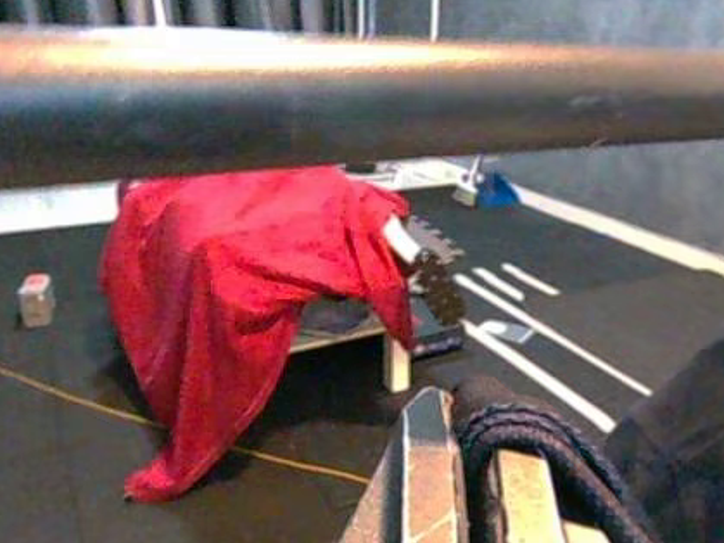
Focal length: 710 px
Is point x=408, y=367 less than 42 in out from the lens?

no

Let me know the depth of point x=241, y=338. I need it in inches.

49.9 in

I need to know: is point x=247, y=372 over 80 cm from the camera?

yes

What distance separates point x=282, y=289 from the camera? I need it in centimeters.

128.7 cm

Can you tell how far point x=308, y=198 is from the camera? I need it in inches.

59.5 in

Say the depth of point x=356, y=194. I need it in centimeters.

147.6 cm

